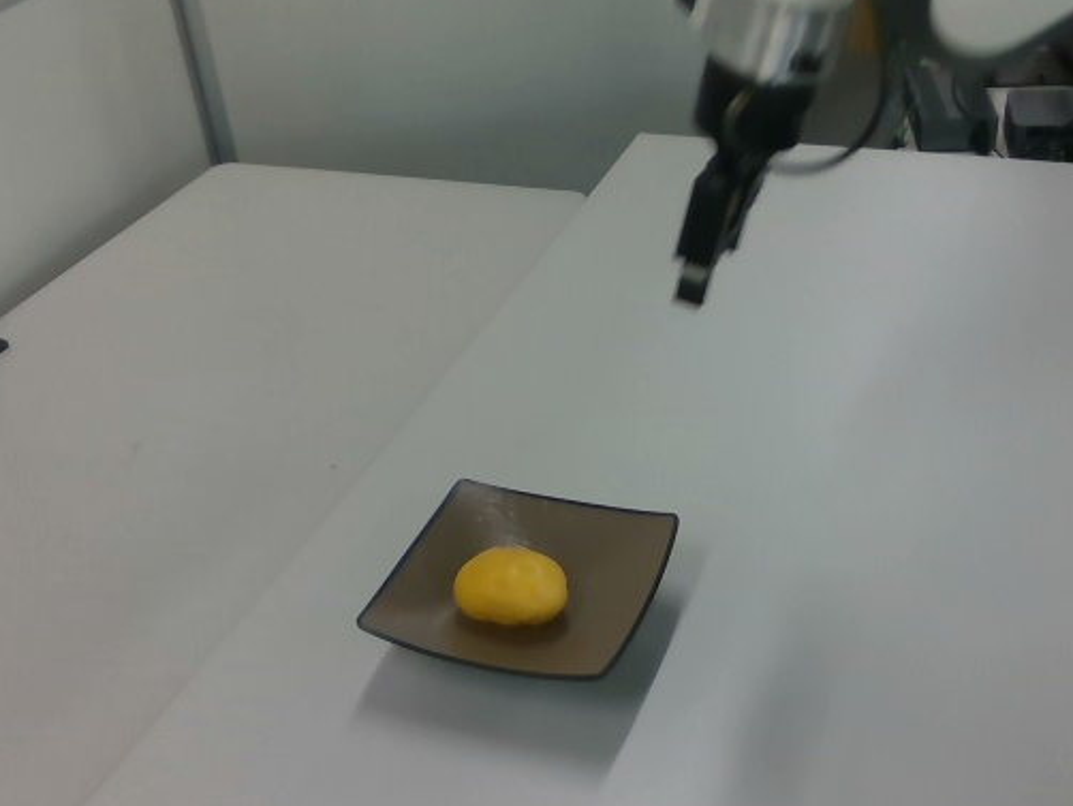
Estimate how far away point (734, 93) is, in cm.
83.1
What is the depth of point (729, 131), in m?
0.846
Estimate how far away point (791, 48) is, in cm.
79.8
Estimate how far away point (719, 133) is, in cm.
85.1
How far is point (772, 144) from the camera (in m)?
0.849
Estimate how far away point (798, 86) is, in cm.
83.9
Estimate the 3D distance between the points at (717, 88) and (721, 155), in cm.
4.2
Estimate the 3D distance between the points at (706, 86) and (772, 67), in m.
0.056
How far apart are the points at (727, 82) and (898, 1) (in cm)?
14.3
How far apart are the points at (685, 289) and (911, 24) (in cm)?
24.9
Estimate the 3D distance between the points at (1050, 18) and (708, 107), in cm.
22.6
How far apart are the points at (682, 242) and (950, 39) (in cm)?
22.1
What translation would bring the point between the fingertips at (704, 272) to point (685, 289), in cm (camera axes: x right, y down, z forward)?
-1.9, 2.0, -4.8
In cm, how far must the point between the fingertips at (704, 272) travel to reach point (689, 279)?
6.1
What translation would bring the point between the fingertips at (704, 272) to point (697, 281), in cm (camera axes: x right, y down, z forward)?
-1.1, 1.6, -5.8
